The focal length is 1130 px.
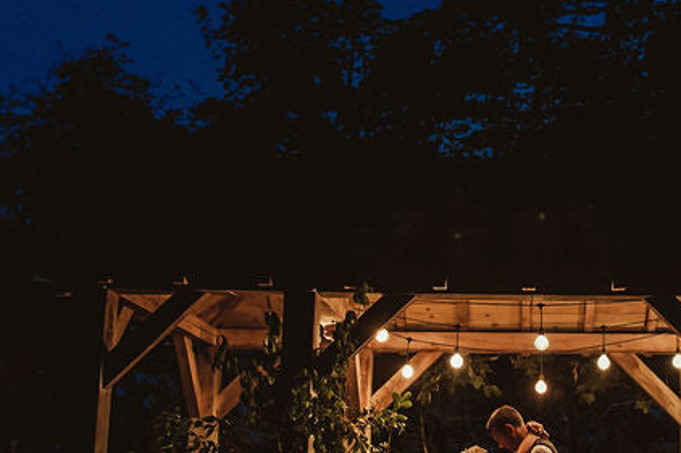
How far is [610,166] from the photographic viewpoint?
12368 mm

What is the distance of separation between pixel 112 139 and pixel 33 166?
113 centimetres

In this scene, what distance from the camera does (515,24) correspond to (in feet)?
45.0

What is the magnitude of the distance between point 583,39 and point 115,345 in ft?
27.0

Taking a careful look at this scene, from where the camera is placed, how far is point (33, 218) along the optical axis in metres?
13.1

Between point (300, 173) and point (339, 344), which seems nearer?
point (339, 344)

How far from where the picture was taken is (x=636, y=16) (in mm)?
12979

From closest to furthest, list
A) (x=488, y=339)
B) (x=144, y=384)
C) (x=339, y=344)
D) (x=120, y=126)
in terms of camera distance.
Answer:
(x=339, y=344) → (x=488, y=339) → (x=144, y=384) → (x=120, y=126)

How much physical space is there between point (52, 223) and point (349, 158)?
3.74m

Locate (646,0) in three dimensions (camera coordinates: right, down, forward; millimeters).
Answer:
(3568, -2648, 12972)

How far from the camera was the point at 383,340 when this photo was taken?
9.42 meters

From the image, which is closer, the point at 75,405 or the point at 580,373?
the point at 75,405

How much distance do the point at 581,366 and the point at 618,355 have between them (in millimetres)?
2730

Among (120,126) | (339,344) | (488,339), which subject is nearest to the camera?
(339,344)

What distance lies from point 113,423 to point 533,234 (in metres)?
5.94

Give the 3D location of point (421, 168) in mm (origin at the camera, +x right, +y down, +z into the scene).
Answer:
(923, -650, 12696)

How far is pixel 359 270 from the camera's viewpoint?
6644mm

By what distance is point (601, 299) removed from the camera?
667cm

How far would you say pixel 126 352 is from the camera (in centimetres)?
688

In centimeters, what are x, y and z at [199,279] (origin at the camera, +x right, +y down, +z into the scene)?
(-81, 32, 676)

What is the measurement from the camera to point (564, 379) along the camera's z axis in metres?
12.8

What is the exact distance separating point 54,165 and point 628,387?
285 inches

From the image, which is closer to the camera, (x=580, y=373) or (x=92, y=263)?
(x=92, y=263)
